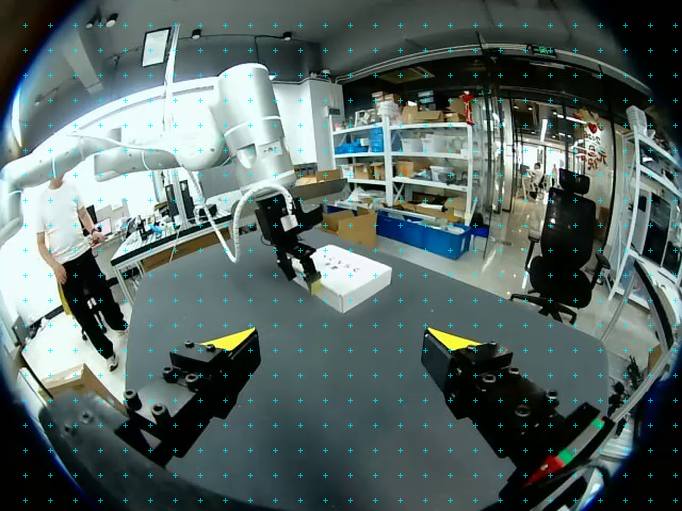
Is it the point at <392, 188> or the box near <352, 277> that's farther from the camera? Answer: The point at <392, 188> is farther.
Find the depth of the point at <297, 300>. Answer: The depth is 17.3 in.
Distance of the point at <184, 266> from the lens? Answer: 24.6 in or so.
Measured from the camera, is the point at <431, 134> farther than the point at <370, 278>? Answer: yep
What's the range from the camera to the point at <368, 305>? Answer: Its depth is about 16.3 in.
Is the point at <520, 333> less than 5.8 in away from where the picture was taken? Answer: nope
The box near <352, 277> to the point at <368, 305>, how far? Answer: Roughly 2.5 in.
